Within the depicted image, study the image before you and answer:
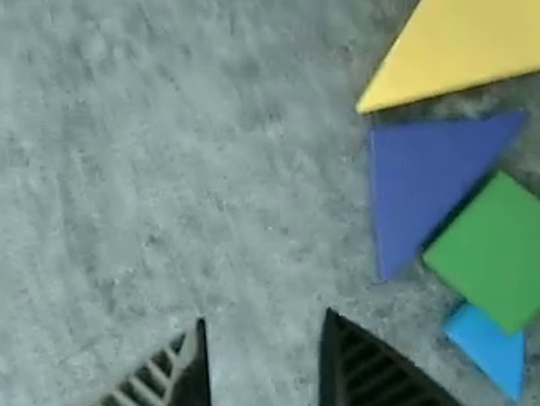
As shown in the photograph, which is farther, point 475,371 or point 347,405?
point 475,371

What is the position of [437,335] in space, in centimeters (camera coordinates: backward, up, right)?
(-22.3, -4.2, 5.3)

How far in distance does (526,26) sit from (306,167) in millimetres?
74

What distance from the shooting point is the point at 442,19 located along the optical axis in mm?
205

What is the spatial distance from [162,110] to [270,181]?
0.039 metres

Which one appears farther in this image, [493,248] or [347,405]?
[493,248]

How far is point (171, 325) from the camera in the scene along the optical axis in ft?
0.755

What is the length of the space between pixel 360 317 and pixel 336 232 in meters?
0.029

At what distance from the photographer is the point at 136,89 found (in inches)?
8.70

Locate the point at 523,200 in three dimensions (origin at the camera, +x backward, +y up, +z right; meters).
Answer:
(-0.206, 0.001, 0.073)

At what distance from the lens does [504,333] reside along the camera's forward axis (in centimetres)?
21.2

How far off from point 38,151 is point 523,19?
149 millimetres

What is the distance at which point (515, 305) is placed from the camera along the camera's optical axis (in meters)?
0.208

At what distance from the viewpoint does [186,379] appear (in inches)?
4.28

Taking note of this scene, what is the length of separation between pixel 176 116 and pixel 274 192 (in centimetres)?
3.8

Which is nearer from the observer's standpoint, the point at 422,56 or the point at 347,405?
the point at 347,405

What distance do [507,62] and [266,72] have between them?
2.73 inches

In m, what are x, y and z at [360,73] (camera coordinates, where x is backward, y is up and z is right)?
(-0.214, 0.038, 0.027)

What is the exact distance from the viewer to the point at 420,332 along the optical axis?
0.732ft

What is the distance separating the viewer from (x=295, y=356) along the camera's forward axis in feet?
0.747

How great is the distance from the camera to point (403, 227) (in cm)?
21.5
